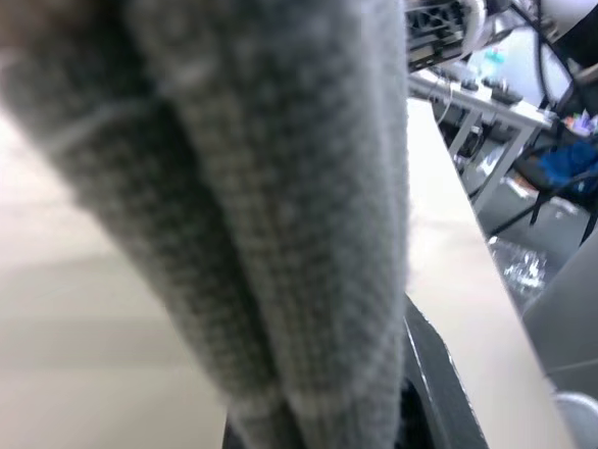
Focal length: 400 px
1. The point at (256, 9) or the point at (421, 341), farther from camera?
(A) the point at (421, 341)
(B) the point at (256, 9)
(A) the point at (421, 341)
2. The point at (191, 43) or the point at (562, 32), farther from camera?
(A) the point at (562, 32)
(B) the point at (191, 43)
(A) the point at (562, 32)
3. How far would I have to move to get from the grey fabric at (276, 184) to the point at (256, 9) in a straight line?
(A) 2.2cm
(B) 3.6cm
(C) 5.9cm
(A) 2.2cm
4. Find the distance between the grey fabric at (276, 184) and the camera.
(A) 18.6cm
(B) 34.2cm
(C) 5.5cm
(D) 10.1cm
(C) 5.5cm
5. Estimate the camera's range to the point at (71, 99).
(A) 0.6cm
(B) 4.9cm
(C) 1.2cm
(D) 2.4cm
(B) 4.9cm
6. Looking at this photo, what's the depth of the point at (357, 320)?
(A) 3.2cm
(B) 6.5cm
(B) 6.5cm
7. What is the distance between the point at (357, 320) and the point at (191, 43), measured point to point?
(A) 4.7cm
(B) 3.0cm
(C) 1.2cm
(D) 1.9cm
(A) 4.7cm
